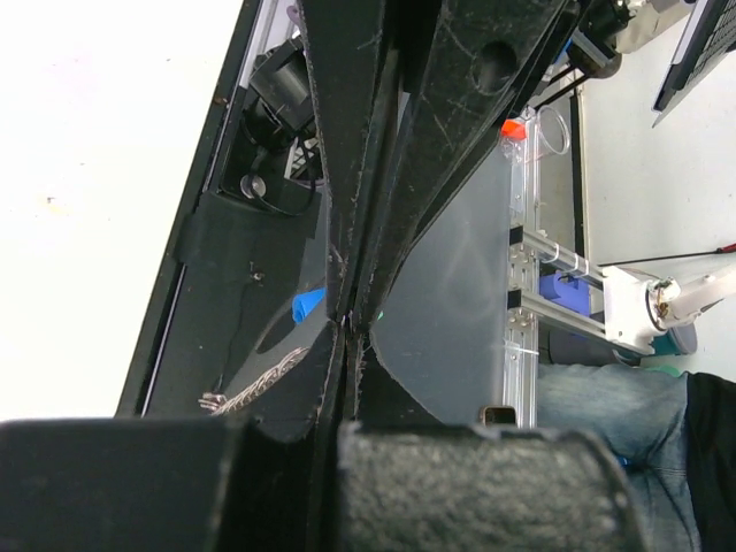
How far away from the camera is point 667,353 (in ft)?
6.02

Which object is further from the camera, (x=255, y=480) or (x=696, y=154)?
(x=696, y=154)

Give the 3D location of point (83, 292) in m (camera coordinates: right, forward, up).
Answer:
(-0.259, 0.411, -0.011)

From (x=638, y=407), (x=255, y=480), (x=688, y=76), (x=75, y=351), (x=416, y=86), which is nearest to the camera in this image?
(x=255, y=480)

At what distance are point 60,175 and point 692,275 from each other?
7.445 ft

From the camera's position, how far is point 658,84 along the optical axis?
2.26 meters

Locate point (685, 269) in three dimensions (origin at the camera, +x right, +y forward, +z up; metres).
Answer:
(1.398, 1.951, 0.050)

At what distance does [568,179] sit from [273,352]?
2477 mm

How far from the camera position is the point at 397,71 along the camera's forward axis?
9.4 centimetres

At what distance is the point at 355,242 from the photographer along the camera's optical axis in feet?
0.37

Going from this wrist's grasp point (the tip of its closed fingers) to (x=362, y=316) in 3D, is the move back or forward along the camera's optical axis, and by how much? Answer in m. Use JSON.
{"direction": "back", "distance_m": 0.023}

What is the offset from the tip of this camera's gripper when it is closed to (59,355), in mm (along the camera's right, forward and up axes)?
(-264, 243, -48)

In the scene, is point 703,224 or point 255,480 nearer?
point 255,480

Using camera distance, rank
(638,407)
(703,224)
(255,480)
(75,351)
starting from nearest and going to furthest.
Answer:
(255,480), (75,351), (638,407), (703,224)

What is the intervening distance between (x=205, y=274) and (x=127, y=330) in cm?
9.4

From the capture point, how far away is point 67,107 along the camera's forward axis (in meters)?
0.43

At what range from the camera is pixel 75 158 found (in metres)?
0.43

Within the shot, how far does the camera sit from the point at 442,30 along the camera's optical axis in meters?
0.08

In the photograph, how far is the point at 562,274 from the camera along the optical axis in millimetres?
862

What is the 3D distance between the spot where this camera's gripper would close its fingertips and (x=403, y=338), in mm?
477

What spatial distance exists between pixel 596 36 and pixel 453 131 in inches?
54.54

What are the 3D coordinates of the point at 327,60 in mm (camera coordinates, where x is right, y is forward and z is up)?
(-8, 90, 44)

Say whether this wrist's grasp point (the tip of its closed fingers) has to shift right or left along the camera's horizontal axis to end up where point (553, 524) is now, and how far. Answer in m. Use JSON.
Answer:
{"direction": "right", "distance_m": 0.017}

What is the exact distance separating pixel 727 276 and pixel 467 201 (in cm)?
47.6

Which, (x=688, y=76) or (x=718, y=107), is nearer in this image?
(x=688, y=76)

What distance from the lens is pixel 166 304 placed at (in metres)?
0.45
